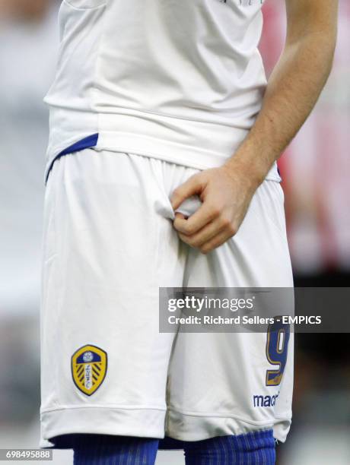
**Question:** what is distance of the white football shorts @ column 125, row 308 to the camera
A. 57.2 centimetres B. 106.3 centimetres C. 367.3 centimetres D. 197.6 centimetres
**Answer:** D

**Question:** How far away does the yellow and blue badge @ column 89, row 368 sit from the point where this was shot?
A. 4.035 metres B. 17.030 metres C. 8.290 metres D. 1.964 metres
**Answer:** D

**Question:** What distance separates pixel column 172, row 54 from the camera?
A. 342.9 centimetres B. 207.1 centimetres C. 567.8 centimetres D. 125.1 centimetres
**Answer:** B

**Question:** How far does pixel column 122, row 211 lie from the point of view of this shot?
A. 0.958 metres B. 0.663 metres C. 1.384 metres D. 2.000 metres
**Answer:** D

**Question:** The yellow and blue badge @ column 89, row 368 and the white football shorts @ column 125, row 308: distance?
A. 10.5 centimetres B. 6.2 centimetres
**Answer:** A

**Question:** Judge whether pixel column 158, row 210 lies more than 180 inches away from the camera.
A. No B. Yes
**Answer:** A

